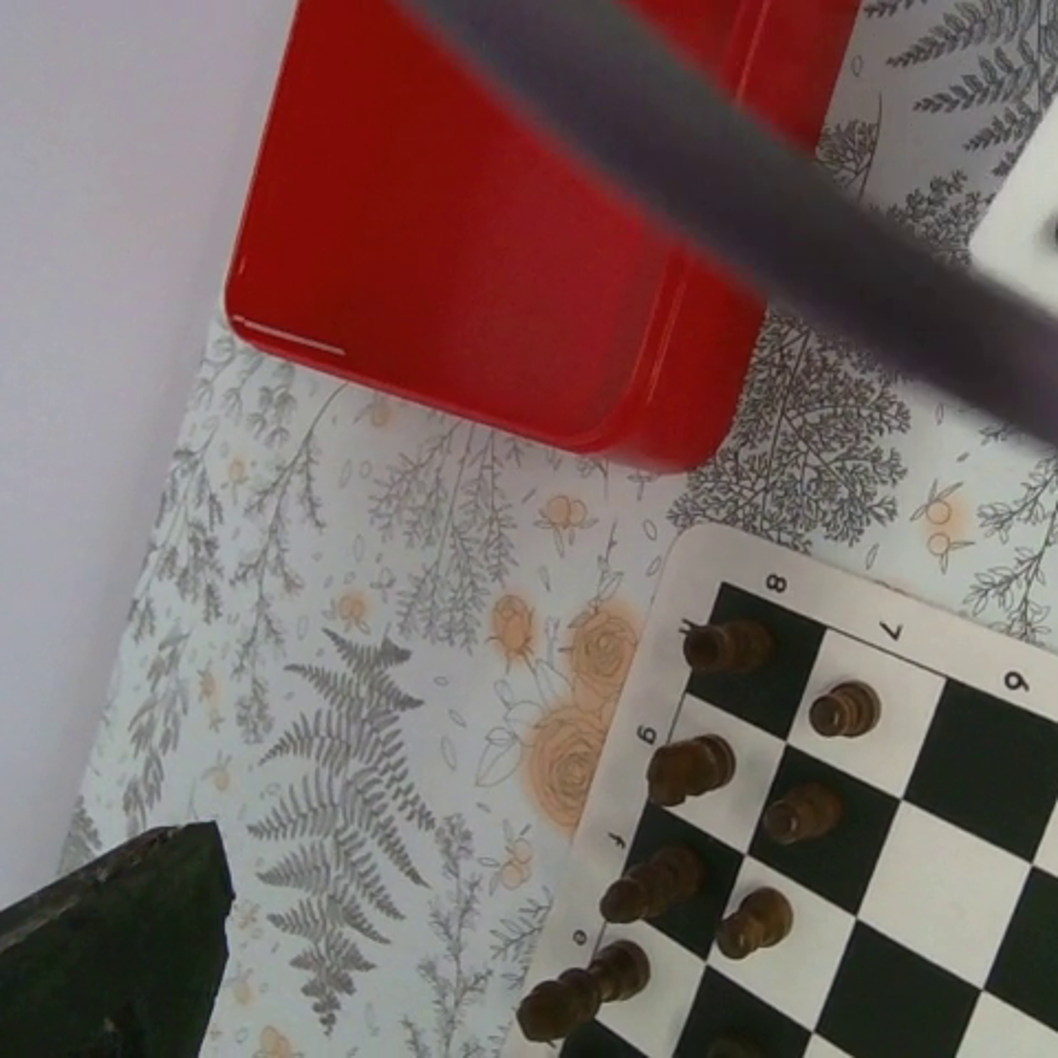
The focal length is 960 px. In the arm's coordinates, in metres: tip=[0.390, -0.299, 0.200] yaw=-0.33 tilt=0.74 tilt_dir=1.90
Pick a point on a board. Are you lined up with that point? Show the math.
Board: pixel (948, 957)
Going straight down, the gripper lands at: (1012, 724)
Error right in the image ≈ -0.020 m
Error up in the image ≈ -0.064 m
Image right, in the arm's axes = (cos(yaw), sin(yaw)) = (cos(-0.33), sin(-0.33)) = (0.946, -0.324)
Image up, in the arm's axes = (-sin(yaw), cos(yaw)) = (0.324, 0.946)
Move = error right × image right + error up × image up = -0.020 × (0.946, -0.324) + (-0.064) × (0.324, 0.946) = (-0.040, -0.054) m
Goal = tip + move = (0.390, -0.299) + (-0.040, -0.054) = (0.350, -0.353) m
Length of the move = √((-0.040)² + (-0.054)²) = 0.067 m
Lined up (within 0.02 m)? 0.067 ≥ 0.02, so no
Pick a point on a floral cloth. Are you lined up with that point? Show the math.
Floral cloth: pixel (404, 563)
Going straight down, the gripper lands at: (1012, 724)
Error right in the image ≈ -0.221 m
Error up in the image ≈ 0.054 m
Image right, in the arm's axes = (cos(yaw), sin(yaw)) = (cos(-0.33), sin(-0.33)) = (0.946, -0.324)
Image up, in the arm's axes = (-sin(yaw), cos(yaw)) = (0.324, 0.946)
Move = error right × image right + error up × image up = -0.221 × (0.946, -0.324) + 0.054 × (0.324, 0.946) = (-0.192, 0.123) m
Goal = tip + move = (0.390, -0.299) + (-0.192, 0.123) = (0.198, -0.176) m
Length of the move = √((-0.192)² + 0.123²) = 0.228 m
Lined up (within 0.02 m)? 0.228 ≥ 0.02, so no
